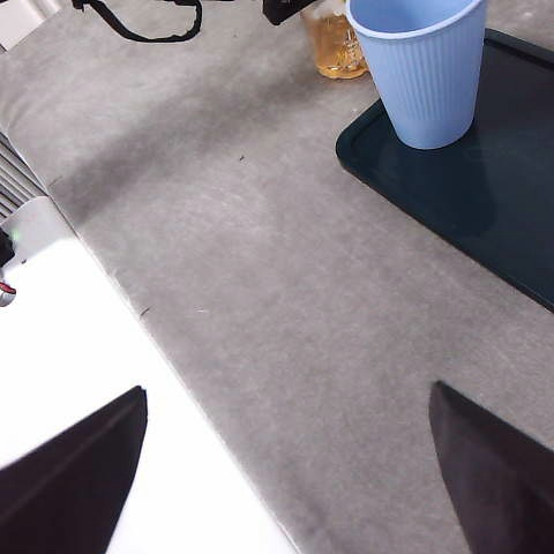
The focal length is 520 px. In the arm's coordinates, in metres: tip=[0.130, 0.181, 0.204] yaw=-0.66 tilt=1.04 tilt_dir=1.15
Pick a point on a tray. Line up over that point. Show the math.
Tray: pixel (514, 193)
Spot straight below the gripper: (424, 532)
Gap right in the image ≈ 0.088 m
Gap up in the image ≈ 0.191 m
Image right, in the arm's axes = (cos(yaw), sin(yaw)) = (cos(-0.66), sin(-0.66)) = (0.790, -0.613)
Image up, in the arm's axes = (-sin(yaw), cos(yaw)) = (0.613, 0.790)
Move = gap right × image right + gap up × image up = 0.088 × (0.790, -0.613) + 0.191 × (0.613, 0.790) = (0.187, 0.097) m
New position = tip + move = (0.130, 0.181) + (0.187, 0.097) = (0.317, 0.278) m
Distance to move = √(0.187² + 0.097²) = 0.211 m
Lined up to begin with (within 0.02 m)? 0.211 ≥ 0.02, so no
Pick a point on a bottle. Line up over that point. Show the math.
Bottle: pixel (337, 51)
Spot straight below the gripper: (424, 532)
Gap right in the image ≈ -0.008 m
Gap up in the image ≈ 0.348 m
Image right, in the arm's axes = (cos(yaw), sin(yaw)) = (cos(-0.66), sin(-0.66)) = (0.790, -0.613)
Image up, in the arm's axes = (-sin(yaw), cos(yaw)) = (0.613, 0.790)
Move = gap right × image right + gap up × image up = -0.008 × (0.790, -0.613) + 0.348 × (0.613, 0.790) = (0.207, 0.280) m
New position = tip + move = (0.130, 0.181) + (0.207, 0.280) = (0.337, 0.461) m
Distance to move = √(0.207² + 0.280²) = 0.348 m
Lined up to begin with (within 0.02 m)? 0.348 ≥ 0.02, so no
